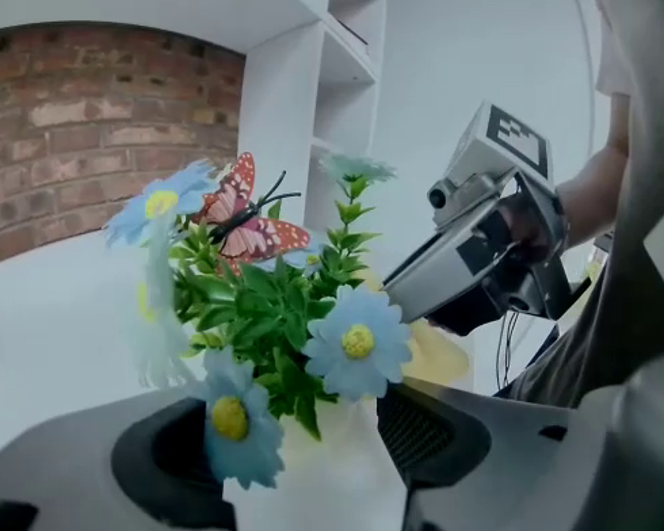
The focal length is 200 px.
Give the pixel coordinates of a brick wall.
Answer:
(64, 125)

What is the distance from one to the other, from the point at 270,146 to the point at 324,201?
296 mm

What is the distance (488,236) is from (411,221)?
51.3 cm

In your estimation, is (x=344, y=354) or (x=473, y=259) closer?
(x=344, y=354)

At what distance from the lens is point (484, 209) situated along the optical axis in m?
0.11

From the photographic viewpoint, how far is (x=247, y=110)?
413mm

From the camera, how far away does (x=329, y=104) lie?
572 millimetres

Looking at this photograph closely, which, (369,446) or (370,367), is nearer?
(370,367)

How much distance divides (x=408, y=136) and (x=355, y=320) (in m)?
0.63

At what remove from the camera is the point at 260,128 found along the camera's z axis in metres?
0.41

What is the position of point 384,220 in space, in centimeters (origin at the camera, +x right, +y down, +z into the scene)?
(16.2, -14.1, 62.8)

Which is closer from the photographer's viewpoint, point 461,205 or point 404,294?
point 404,294

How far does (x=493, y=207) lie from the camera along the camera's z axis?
107mm

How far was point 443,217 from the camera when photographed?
0.568ft

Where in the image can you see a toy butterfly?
(264, 237)

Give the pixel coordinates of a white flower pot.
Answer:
[316, 510]

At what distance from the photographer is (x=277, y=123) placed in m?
0.38

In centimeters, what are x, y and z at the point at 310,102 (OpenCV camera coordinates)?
(-3.3, -31.1, 33.3)

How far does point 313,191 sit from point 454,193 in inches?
23.31

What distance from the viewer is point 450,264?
0.11 m
